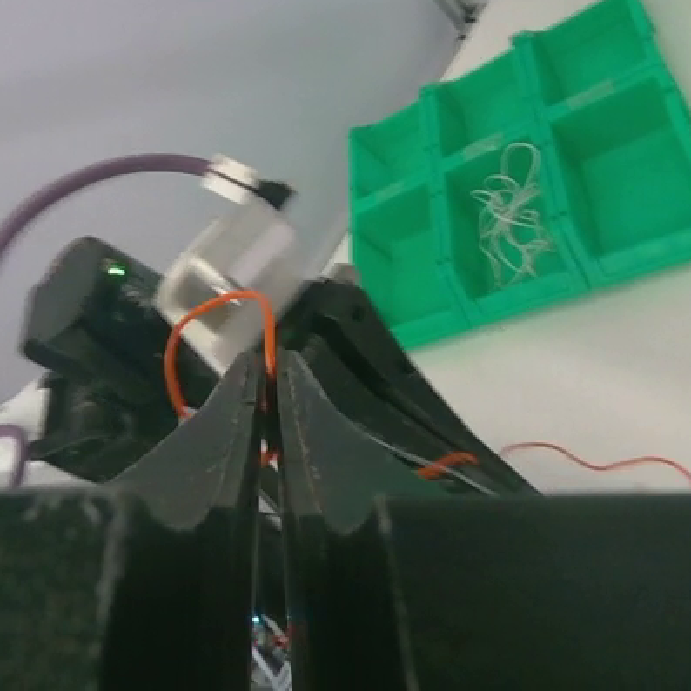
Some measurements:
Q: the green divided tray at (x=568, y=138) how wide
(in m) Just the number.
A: 0.364
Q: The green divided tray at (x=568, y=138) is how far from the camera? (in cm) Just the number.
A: 69.1
